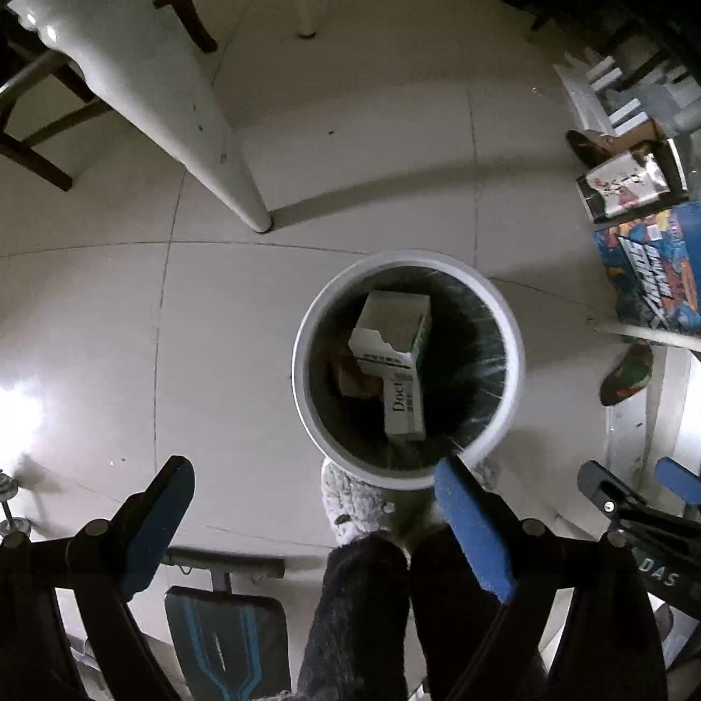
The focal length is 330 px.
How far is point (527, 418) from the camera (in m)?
0.591
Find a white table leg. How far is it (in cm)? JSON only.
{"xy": [180, 108], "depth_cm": 18.3}
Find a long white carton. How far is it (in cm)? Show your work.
Location: (404, 407)
Opposite edges: (402, 381), (405, 440)
Span in the image = √((405 - 402)² + (440 - 381)²) = 59 px
Real span ≈ 7.5 cm
Depth = focal length · real span / span in the image = 330 · 7.5 / 59 = 41.9 cm
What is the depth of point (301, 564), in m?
0.656
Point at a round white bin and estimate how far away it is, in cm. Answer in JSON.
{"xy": [410, 370], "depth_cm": 38.2}
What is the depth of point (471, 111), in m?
0.521
